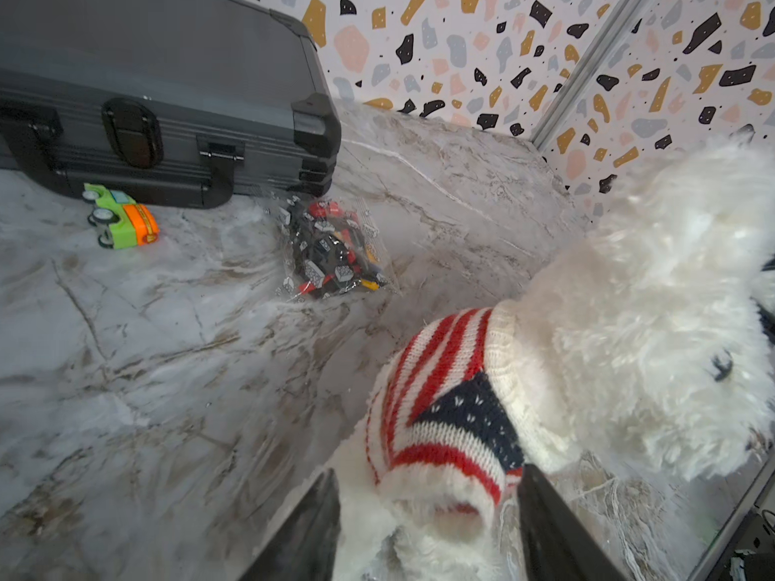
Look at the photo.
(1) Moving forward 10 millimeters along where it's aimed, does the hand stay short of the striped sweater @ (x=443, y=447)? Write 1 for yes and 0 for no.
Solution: 1
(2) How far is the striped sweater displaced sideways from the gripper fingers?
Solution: 7 millimeters right.
